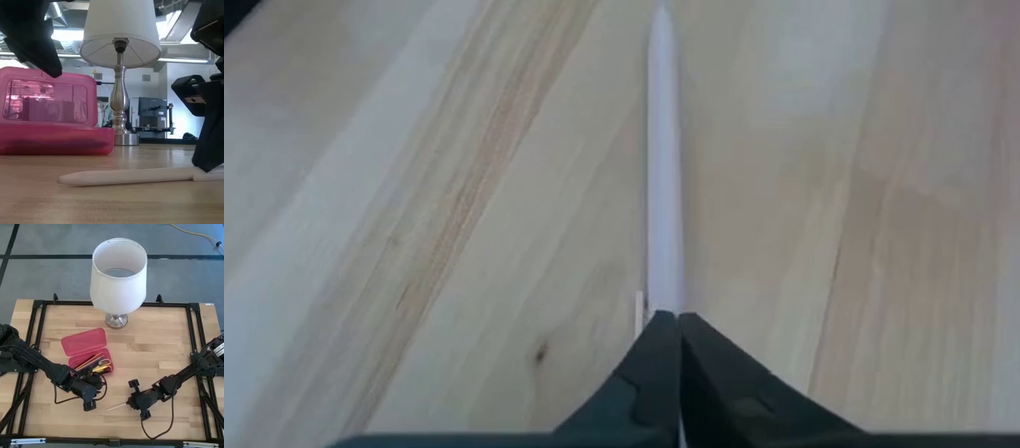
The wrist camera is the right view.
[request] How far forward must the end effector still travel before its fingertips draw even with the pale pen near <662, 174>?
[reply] Around 2.8 centimeters.
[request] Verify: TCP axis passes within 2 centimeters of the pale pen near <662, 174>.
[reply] Nope.
